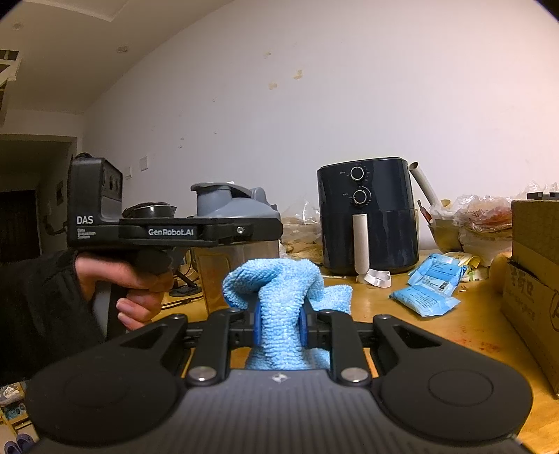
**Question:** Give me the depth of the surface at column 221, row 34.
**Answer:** approx. 4.0 ft

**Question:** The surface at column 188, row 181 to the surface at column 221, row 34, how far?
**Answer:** approx. 3.2 ft

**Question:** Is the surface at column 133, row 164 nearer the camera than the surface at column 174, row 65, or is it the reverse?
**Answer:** the surface at column 174, row 65

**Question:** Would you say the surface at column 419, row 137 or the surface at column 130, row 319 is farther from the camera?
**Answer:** the surface at column 419, row 137

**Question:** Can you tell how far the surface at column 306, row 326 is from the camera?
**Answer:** approx. 0.3 ft

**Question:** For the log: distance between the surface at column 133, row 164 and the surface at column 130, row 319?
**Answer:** approx. 6.1 ft

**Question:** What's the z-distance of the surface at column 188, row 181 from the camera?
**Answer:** approx. 4.7 ft

